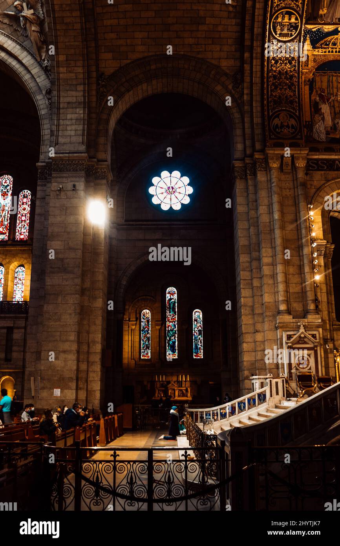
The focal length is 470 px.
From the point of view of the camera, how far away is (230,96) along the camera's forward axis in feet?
60.0

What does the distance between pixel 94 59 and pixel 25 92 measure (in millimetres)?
7797

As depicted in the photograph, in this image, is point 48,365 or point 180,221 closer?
point 48,365

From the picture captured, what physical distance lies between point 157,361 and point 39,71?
17.0 metres

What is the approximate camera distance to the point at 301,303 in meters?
15.9

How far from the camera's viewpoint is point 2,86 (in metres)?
24.1

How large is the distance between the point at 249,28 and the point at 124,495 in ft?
56.0

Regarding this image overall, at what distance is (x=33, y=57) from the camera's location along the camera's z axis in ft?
59.8

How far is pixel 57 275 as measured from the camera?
16312 mm

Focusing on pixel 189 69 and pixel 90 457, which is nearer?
pixel 90 457

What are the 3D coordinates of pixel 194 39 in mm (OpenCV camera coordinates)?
(937, -9074, 18156)

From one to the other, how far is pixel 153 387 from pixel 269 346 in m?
13.6

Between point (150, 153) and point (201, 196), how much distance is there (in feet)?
12.4

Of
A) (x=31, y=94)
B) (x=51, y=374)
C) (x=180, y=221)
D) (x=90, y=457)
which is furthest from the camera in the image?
(x=180, y=221)

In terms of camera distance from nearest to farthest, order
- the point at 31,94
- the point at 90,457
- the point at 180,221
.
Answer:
1. the point at 90,457
2. the point at 31,94
3. the point at 180,221

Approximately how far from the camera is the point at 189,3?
17.6 meters

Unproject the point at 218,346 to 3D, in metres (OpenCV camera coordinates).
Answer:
(2.93, 4.49, 28.53)

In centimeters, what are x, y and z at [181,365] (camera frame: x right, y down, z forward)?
(72, 555, 2820)

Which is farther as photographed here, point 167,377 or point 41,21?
point 167,377

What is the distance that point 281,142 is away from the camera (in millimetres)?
17016

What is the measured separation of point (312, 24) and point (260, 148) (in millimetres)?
5073

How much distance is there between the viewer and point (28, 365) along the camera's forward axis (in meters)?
16.7

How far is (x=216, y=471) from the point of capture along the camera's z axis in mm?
7324
